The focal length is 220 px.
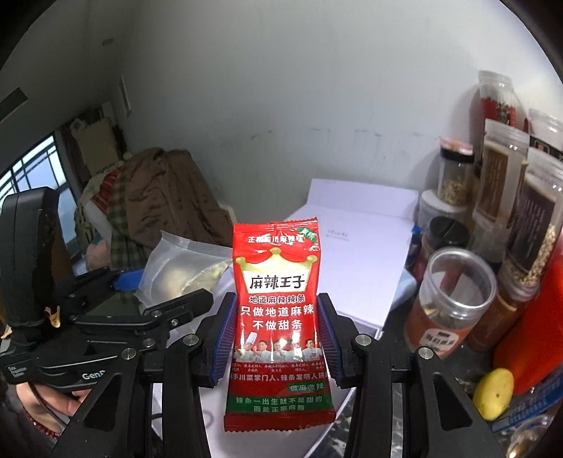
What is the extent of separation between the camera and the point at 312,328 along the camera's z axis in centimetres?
10.4

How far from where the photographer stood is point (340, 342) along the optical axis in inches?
3.02

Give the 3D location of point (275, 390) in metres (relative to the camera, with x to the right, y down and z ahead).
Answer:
(-0.001, 0.069, 0.082)

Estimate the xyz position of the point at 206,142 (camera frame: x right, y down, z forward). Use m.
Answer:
(-0.265, -0.365, 0.715)

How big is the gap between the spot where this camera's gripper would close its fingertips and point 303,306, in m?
0.021

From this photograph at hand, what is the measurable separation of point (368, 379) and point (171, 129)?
3.748 ft

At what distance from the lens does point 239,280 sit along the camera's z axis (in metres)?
0.125

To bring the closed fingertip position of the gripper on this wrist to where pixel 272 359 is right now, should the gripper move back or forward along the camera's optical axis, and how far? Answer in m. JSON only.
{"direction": "back", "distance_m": 0.034}

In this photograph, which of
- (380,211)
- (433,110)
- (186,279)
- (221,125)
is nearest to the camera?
(186,279)

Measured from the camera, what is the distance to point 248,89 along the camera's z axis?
1.485ft

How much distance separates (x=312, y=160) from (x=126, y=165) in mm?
641

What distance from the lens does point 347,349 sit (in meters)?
0.073

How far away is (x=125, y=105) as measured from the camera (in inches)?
50.74

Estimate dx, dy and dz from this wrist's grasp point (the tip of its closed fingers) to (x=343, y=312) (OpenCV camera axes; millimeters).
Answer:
(67, 38, 80)

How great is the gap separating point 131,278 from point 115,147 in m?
2.973

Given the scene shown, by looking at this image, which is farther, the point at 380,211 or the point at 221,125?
the point at 221,125

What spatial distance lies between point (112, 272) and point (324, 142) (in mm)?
425

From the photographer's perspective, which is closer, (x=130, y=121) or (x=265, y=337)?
(x=265, y=337)

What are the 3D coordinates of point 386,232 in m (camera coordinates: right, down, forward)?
(0.168, -0.013, 0.307)

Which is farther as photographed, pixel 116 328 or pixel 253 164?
pixel 253 164

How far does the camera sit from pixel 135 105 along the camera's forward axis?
1.107m

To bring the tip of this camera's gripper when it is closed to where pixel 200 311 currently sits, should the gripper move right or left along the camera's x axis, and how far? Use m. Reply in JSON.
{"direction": "left", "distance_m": 0.056}

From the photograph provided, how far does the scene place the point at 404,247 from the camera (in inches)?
10.61

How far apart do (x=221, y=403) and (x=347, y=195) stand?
0.398 metres

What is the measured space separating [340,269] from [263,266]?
6.24 inches

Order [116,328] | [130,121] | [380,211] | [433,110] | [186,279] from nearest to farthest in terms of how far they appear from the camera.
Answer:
[116,328]
[186,279]
[433,110]
[380,211]
[130,121]

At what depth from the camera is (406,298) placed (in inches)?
10.04
